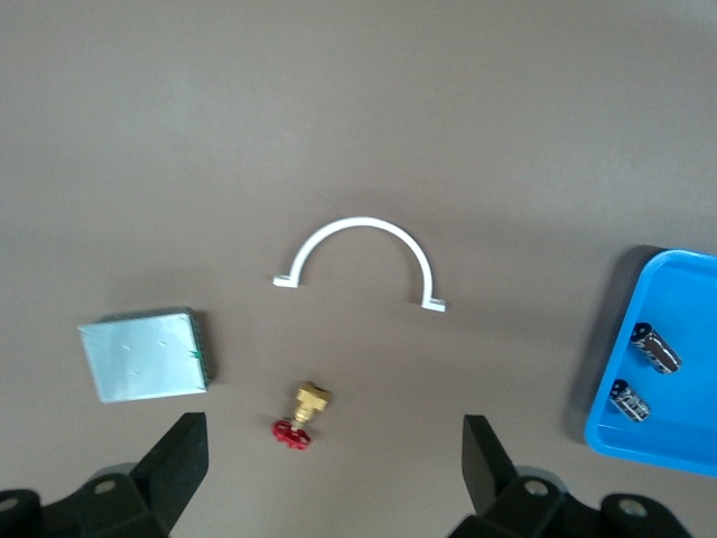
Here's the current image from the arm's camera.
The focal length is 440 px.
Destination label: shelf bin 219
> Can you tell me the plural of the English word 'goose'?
Geese
> please estimate depth for pixel (x=695, y=316)
Roughly is fine. Spell it out.
Fifty-two centimetres
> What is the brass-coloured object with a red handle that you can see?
A small valve
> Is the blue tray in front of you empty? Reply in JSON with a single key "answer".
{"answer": "no"}
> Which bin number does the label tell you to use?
Bin 219
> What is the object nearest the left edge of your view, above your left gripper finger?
A silver metal box
